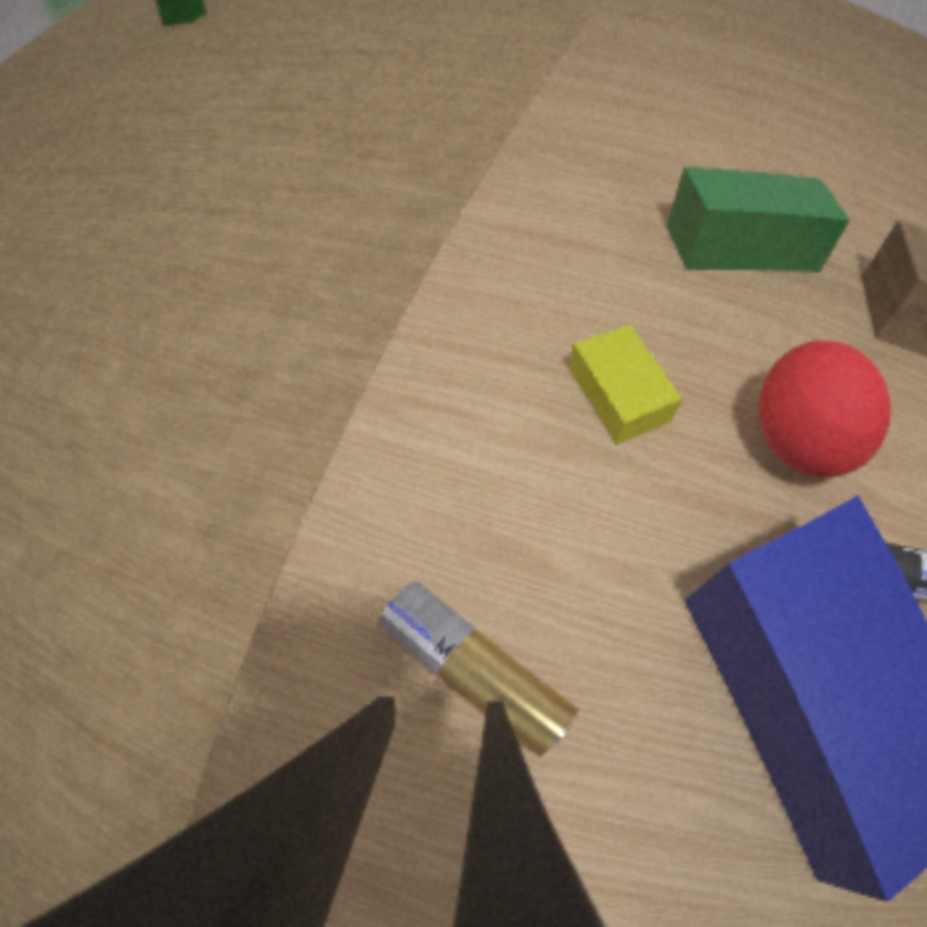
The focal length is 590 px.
Centering the tool tip on the block at pixel x=846, y=700 calls for a sideways translation of 11.7 centimeters right.
The alignment correction needed for the block at pixel x=623, y=382 in the gripper's own frame is 6.0 centimeters right and 8.7 centimeters up.
The alignment correction needed for the ball at pixel x=825, y=409 in the gripper's own frame is 12.9 centimeters right and 7.5 centimeters up.
Right now, the battery at pixel x=478, y=666 is 6.1 centimeters from the gripper tips.
The remaining forward travel before the fingers are even with the block at pixel x=623, y=382 is 11.1 centimeters.
The block at pixel x=846, y=700 sits 15.3 centimeters from the camera.
